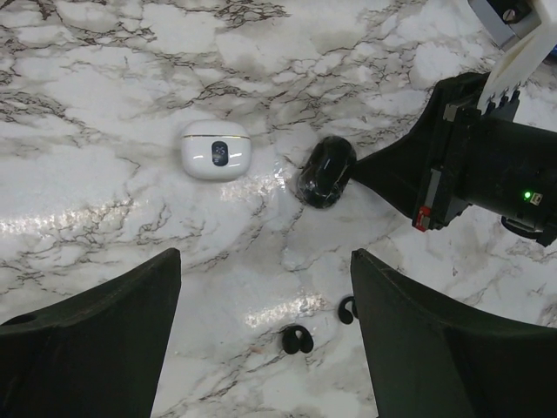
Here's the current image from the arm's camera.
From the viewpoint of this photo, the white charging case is 25.3 centimetres away.
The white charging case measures 5.2 centimetres across.
